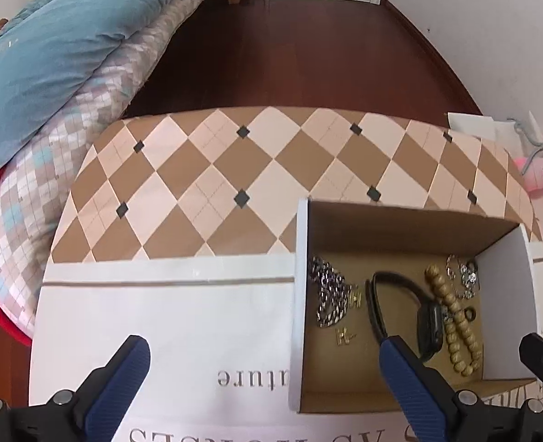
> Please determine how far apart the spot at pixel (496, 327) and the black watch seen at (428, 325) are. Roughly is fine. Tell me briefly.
approx 79 mm
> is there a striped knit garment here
no
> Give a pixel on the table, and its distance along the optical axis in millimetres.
(215, 183), 261 mm
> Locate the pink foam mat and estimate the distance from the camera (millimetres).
I can't see the pink foam mat here.
